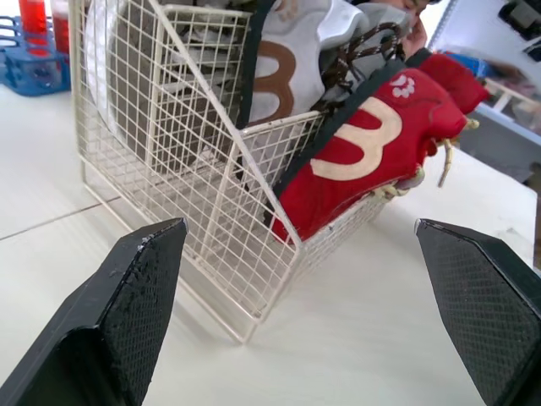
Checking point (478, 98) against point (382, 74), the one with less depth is point (382, 74).
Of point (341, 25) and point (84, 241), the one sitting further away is point (84, 241).
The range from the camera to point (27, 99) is 389 mm.
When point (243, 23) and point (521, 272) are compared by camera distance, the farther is point (243, 23).
